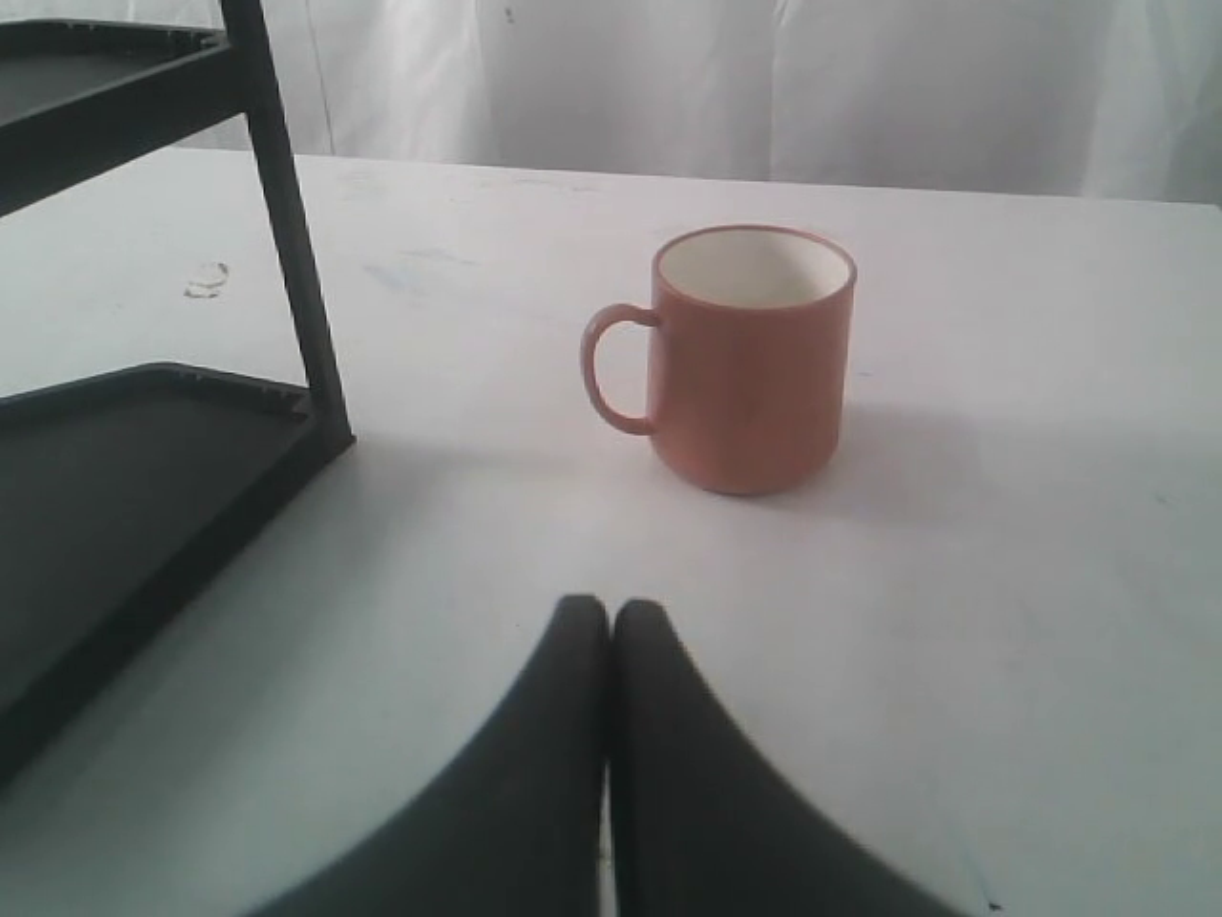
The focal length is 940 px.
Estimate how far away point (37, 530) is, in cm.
37.3
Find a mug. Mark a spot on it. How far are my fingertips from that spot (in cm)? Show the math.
Where the fingertips would meet: at (604, 671), depth ~ 12.0 cm
Mug: at (749, 425), depth ~ 37.6 cm
Ahead = object depth - fingertip depth = 37.6 - 12.0 = 25.6 cm
Right of the fingertips ~ 5.7 cm
Down from the fingertips ~ -3.0 cm
Straight-line distance = sqrt(ahead**2 + right**2 + down**2) = sqrt(25.6**2 + 5.7**2 + (-3.0)**2) = 26.4 cm
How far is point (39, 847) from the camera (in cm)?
27.4
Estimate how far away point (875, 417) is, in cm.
45.3
